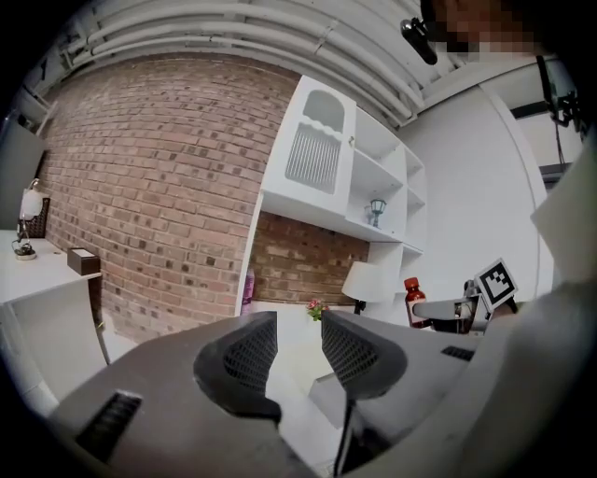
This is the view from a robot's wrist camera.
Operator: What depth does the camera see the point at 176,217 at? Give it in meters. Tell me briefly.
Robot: In camera coordinates, the point at 176,217 has a depth of 0.543 m.
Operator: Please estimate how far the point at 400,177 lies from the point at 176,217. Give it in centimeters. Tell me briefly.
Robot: The point at 400,177 and the point at 176,217 are 120.8 cm apart.
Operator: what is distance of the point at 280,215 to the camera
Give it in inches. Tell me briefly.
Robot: Relative to the camera, the point at 280,215 sits at a depth of 26.4 in.
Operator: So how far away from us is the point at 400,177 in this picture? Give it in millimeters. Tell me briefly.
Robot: In camera coordinates, the point at 400,177 has a depth of 676 mm.
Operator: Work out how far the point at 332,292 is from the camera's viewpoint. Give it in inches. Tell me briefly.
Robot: The distance from the camera to the point at 332,292 is 33.3 in.
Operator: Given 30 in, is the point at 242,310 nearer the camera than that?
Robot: Yes.
